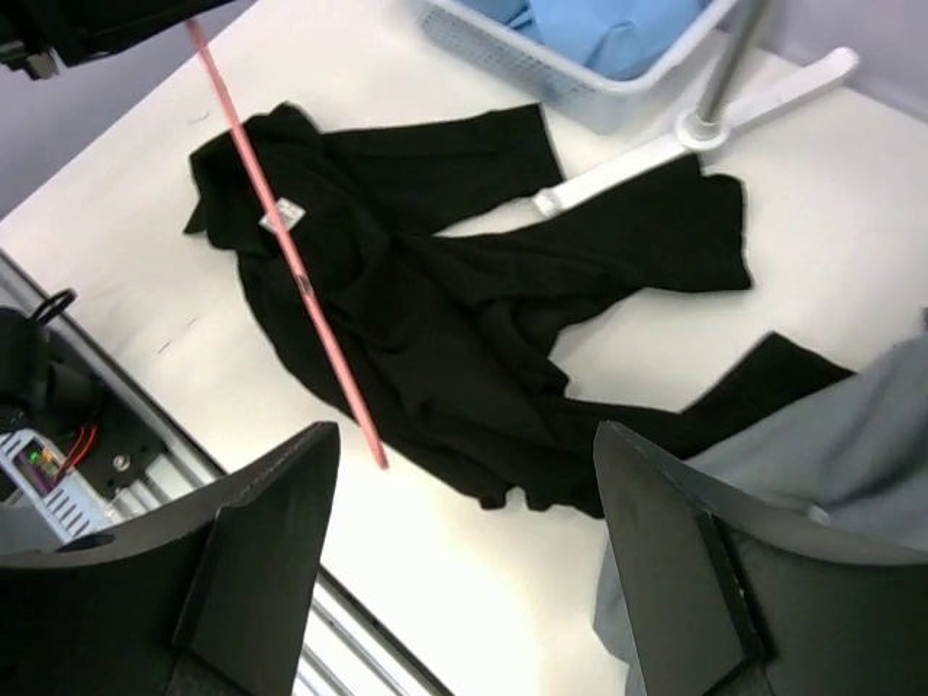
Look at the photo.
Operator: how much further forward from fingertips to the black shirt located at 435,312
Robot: 10.0 inches
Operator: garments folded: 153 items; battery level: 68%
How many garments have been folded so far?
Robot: 153 items
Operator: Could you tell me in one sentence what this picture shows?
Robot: A gripper's dark fingers reach over a white table where a crumpled black garment lies, with grey cloth to the right and blue fabric in a pale plastic basket at the top.
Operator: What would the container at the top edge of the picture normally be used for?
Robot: It is normally used for holding and carrying things such as laundry.
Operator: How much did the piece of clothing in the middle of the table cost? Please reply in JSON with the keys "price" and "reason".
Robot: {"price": null, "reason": "The photo can't show what it cost."}
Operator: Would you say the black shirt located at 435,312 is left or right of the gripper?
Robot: left
